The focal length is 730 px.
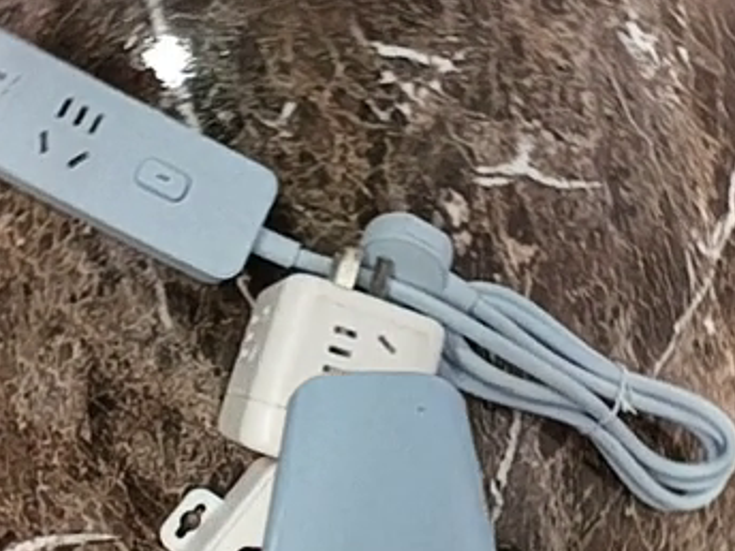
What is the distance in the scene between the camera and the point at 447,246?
0.919 feet

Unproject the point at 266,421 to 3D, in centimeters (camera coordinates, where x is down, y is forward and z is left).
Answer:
(4.3, 21.3, 3.0)

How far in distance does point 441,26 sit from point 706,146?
17.2 centimetres

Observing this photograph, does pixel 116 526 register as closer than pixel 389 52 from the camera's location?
Yes

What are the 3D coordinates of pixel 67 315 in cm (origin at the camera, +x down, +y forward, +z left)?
(1.6, 24.9, 10.8)

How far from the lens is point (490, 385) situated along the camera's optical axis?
28.4cm

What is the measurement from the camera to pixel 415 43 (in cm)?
31.7

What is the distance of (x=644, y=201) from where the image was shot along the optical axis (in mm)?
353

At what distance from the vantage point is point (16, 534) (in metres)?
0.23

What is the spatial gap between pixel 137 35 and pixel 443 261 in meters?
0.15

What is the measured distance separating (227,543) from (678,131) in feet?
1.01

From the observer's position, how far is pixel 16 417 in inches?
9.34

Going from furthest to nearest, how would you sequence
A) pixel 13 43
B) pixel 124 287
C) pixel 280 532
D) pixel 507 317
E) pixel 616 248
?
pixel 616 248 → pixel 507 317 → pixel 124 287 → pixel 13 43 → pixel 280 532

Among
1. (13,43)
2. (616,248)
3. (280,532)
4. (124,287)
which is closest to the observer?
(280,532)

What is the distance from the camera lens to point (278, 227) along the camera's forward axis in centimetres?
28.3

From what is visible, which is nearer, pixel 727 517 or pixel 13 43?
pixel 13 43

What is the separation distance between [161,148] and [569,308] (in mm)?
193

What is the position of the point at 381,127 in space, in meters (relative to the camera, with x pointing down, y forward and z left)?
(-0.063, 0.305, -0.006)

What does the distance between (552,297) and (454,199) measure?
0.211ft

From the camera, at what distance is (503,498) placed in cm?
30.1

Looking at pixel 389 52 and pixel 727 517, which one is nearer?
pixel 389 52

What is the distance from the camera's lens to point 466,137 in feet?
1.05

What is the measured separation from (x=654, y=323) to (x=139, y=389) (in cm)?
24.2
